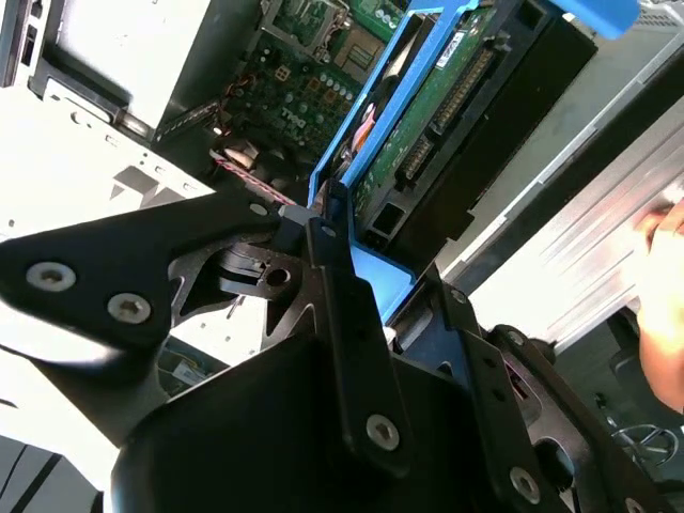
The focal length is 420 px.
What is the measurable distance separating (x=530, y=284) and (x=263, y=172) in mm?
359

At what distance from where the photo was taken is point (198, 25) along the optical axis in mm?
259

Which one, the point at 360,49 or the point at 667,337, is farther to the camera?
the point at 667,337

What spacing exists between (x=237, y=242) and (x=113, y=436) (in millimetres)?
53

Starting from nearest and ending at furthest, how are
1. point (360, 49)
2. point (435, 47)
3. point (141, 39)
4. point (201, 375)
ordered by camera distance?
point (435, 47) → point (141, 39) → point (360, 49) → point (201, 375)

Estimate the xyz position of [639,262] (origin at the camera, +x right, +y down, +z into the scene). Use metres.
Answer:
(0.336, 0.009, 0.471)

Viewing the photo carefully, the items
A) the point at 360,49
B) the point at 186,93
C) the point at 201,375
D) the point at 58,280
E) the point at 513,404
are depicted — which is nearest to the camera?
the point at 58,280

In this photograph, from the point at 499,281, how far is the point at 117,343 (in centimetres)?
51.0

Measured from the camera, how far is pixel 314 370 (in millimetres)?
80

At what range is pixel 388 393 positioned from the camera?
7.4cm

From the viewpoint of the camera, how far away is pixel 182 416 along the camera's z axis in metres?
0.06

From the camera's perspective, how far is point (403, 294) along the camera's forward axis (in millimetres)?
132

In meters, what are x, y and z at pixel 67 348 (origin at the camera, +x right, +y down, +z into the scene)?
(-0.041, 0.014, 0.063)

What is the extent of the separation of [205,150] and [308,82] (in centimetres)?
12.0

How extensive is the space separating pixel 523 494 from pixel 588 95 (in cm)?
32.2

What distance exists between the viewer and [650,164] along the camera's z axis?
43.1 centimetres

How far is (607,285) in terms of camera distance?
506mm

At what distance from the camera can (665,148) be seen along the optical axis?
0.42m

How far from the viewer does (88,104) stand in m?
0.28

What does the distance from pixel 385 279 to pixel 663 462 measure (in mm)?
2037

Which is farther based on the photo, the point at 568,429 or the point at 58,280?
the point at 568,429

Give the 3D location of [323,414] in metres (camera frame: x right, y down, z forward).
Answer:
(-0.003, 0.027, 0.071)

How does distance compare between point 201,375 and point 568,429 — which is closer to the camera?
point 568,429
